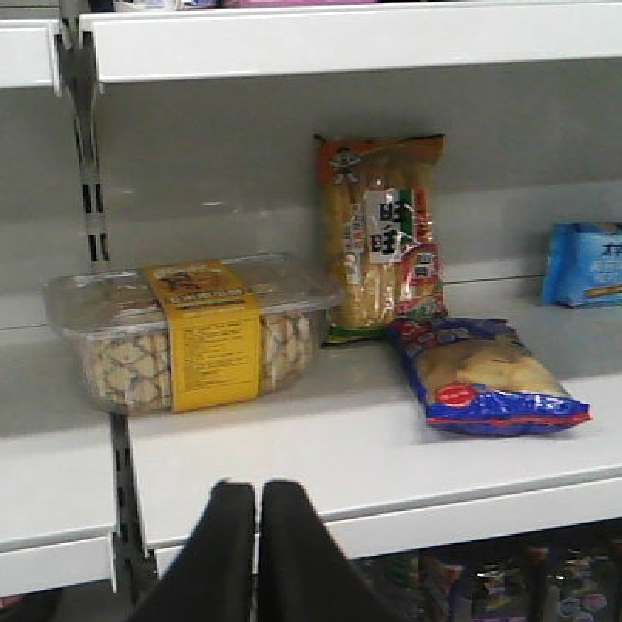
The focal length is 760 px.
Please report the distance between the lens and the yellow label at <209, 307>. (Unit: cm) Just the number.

60.0

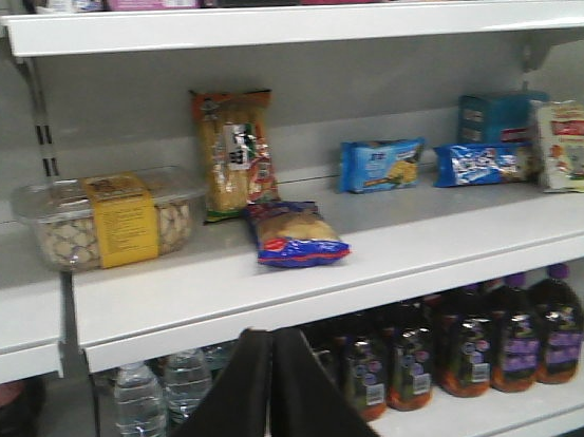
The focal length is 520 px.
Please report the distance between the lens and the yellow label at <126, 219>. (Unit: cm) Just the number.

65.7

